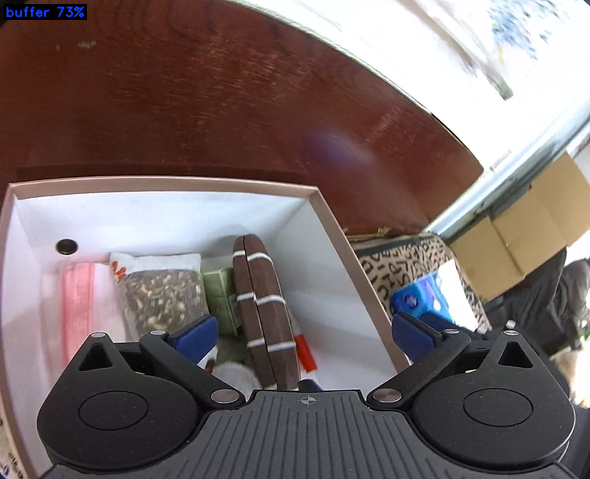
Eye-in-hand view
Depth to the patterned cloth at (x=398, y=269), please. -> 18.4 inches
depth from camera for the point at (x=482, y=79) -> 10.2 inches
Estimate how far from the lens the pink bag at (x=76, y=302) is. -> 6.2 inches
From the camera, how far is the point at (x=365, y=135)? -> 9.1 inches
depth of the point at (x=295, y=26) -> 4.6 inches
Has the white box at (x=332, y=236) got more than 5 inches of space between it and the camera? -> yes
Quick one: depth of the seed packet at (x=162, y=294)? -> 7.1 inches
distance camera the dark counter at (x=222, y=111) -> 5.9 inches
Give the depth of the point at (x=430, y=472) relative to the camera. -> 1.4 inches
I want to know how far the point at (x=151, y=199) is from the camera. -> 6.7 inches
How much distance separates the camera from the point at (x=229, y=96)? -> 5.6 inches
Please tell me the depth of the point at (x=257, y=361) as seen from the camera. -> 7.8 inches
